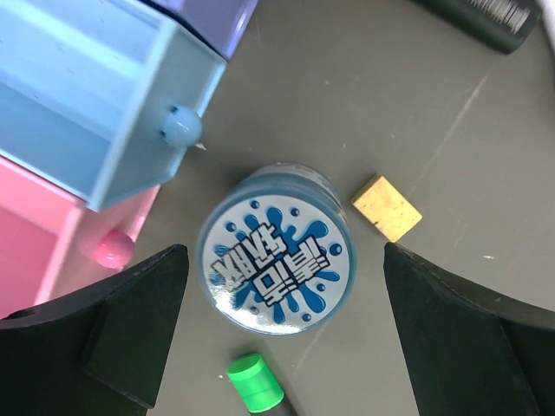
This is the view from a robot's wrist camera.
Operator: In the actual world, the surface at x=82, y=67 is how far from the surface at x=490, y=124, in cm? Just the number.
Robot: 22.4
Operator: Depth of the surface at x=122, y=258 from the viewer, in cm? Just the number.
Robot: 16.8
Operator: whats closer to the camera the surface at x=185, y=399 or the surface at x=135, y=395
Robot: surface at x=135, y=395
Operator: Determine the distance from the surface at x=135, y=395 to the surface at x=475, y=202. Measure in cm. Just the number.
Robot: 18.6
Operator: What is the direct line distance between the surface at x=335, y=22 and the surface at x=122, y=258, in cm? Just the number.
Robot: 16.1
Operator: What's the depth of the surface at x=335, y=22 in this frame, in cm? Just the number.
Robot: 17.2
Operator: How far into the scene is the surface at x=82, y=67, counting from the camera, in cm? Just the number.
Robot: 18.5
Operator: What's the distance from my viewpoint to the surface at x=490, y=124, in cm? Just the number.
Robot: 17.8
